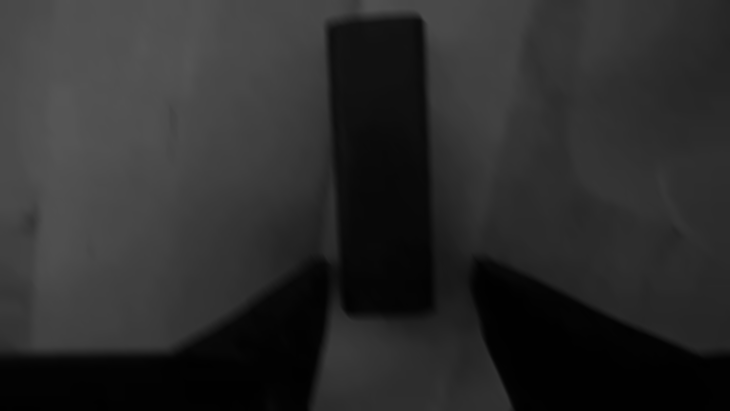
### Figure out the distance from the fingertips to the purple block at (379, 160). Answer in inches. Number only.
1.5

